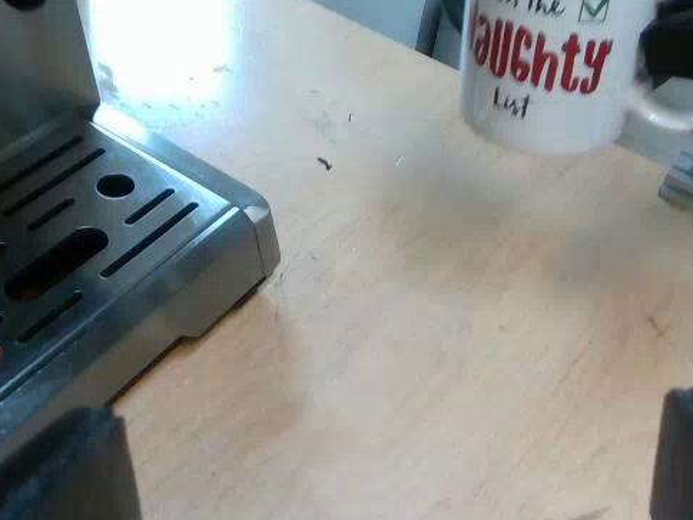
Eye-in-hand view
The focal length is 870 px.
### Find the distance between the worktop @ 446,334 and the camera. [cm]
48.2 cm

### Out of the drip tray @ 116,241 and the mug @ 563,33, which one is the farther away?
The drip tray

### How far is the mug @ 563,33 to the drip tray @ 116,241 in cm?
22.5 cm

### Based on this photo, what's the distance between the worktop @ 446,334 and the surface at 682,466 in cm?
37.4 cm

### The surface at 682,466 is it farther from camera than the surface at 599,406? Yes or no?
No

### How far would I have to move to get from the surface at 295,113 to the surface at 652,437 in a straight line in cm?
31.2 cm

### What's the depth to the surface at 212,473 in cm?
40.5 cm

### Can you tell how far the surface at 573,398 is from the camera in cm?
46.3 cm

